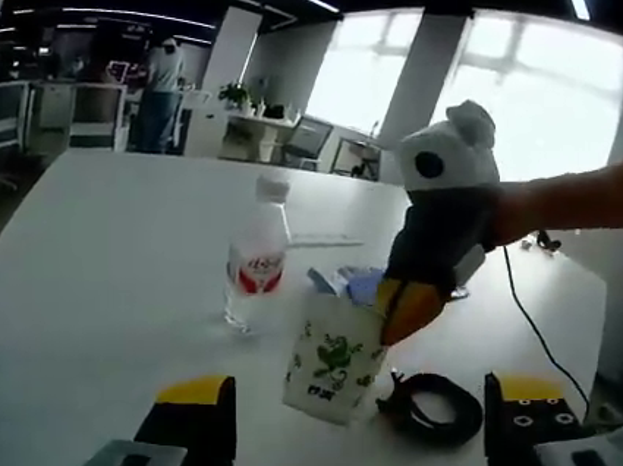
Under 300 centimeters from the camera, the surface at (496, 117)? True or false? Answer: true
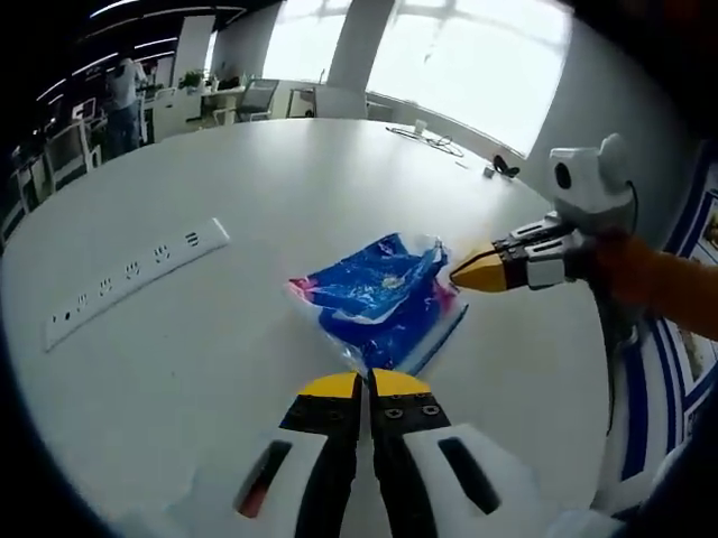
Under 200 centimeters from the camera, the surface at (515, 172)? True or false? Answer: true
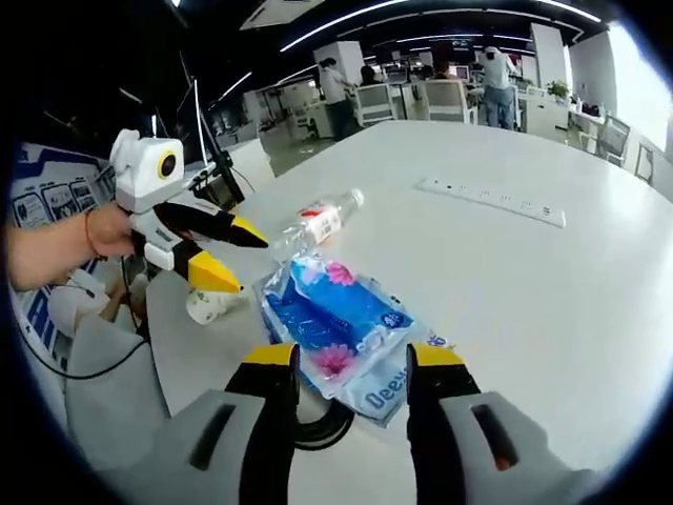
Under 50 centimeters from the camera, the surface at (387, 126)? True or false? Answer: false
